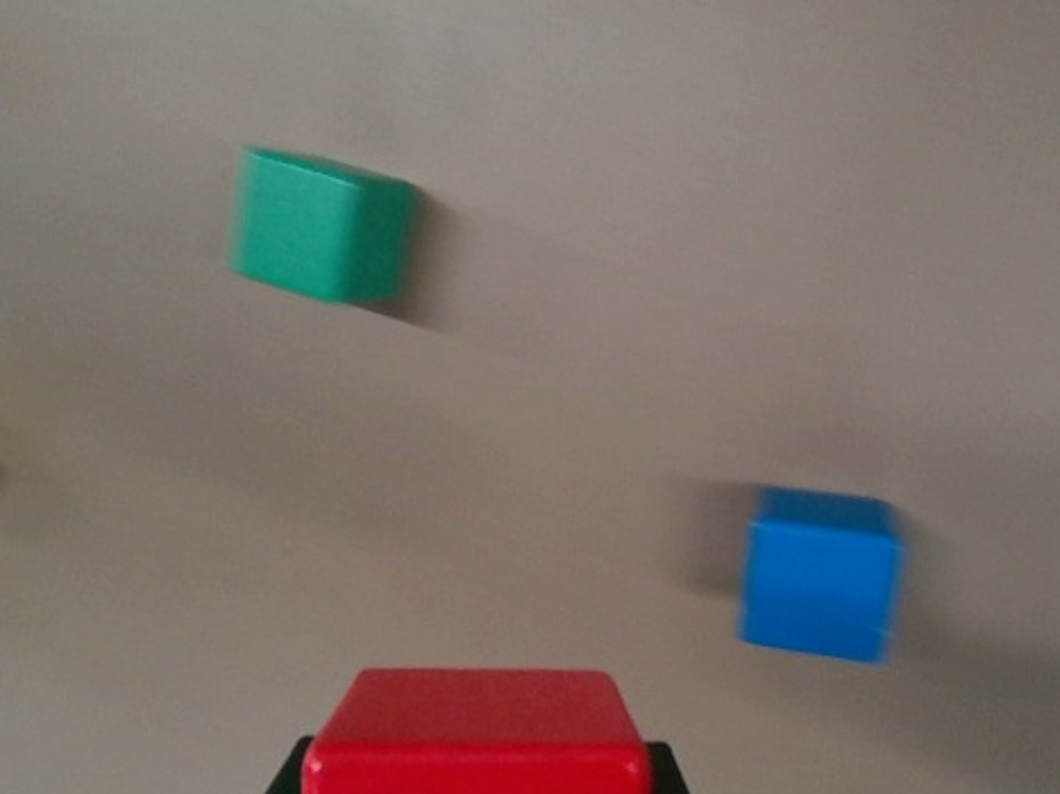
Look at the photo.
Width of the blue block at pixel (x=825, y=554) please. Round it.
5 centimetres
How far into the scene is the blue block at pixel (x=825, y=554), counting from the camera? Round it.
31 centimetres
